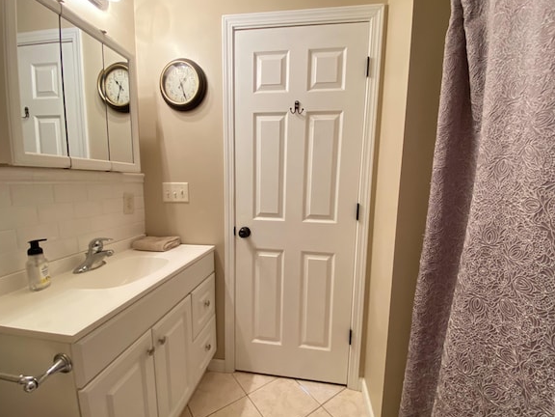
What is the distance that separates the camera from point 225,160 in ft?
4.82

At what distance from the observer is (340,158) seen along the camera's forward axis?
137cm

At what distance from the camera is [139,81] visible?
4.96 feet

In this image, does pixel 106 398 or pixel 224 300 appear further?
pixel 224 300

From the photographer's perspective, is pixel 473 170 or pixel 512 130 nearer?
pixel 512 130

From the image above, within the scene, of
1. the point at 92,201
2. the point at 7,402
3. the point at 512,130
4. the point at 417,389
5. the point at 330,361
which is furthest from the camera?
the point at 330,361

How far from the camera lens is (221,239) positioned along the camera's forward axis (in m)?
1.54

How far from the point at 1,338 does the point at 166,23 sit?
5.27 feet

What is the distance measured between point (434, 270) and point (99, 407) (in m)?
1.12

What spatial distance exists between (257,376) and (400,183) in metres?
1.45

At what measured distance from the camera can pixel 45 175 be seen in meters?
0.98

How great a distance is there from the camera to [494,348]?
0.61 m

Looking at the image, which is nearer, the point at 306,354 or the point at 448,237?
the point at 448,237

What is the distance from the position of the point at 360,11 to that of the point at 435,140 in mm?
826

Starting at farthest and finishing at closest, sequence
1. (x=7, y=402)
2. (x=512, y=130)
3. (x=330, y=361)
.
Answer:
(x=330, y=361) > (x=7, y=402) > (x=512, y=130)

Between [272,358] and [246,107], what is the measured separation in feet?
5.03

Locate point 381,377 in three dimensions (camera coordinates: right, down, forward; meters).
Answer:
(0.48, 0.79, 1.14)

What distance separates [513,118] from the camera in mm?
591

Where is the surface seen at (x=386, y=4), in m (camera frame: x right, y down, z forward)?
(0.54, -1.01, 1.25)

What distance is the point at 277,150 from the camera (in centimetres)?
142

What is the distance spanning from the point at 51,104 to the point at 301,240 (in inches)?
49.3

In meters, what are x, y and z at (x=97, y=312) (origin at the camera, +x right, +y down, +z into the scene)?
(-0.53, 0.30, 0.73)

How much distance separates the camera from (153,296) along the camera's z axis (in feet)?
3.12
